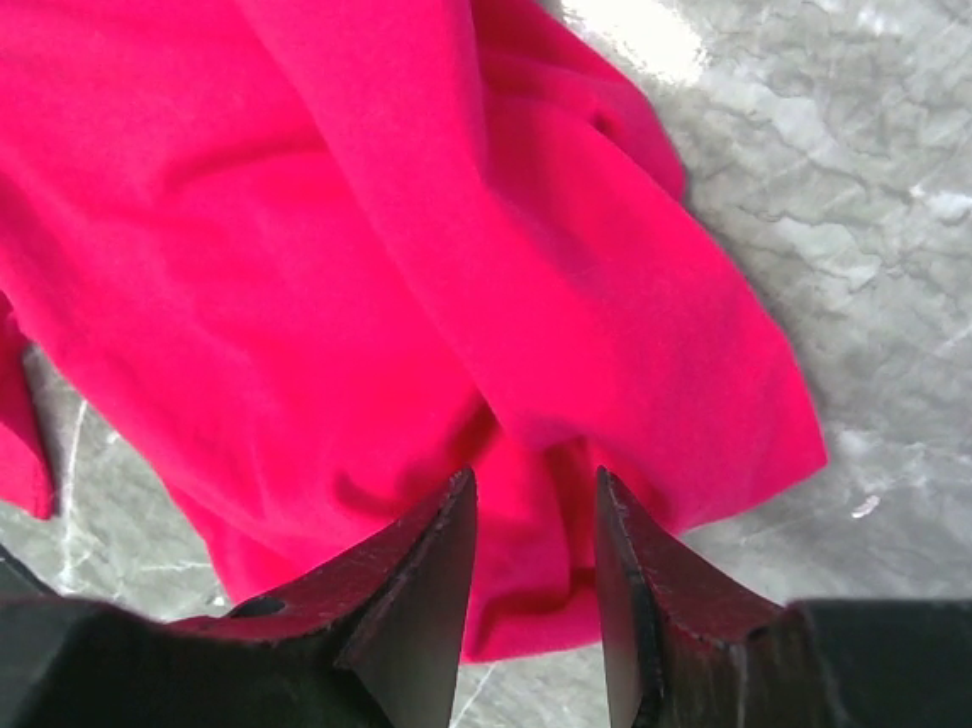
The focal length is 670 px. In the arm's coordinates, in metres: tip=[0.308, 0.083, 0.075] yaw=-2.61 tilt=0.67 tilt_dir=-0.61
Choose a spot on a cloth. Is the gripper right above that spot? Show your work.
Cloth: at (348, 250)
Where the gripper would land: (560, 457)
Gap right in the picture: about -0.077 m
Gap up in the picture: about 0.049 m
Picture right, in the arm's axes = (cos(yaw), sin(yaw)) = (cos(-2.61), sin(-2.61)) = (-0.862, -0.507)
Picture up, in the arm's axes = (-sin(yaw), cos(yaw)) = (0.507, -0.862)
Move = gap right * picture right + gap up * picture up = -0.077 * (-0.862, -0.507) + 0.049 * (0.507, -0.862) = (0.091, -0.003) m
Goal = tip + move = (0.308, 0.083) + (0.091, -0.003) = (0.399, 0.080) m
Distance to move = sqrt(0.091^2 + (-0.003)^2) = 0.091 m
Lined up (within 0.02 m)? 0.091 >= 0.02, so no
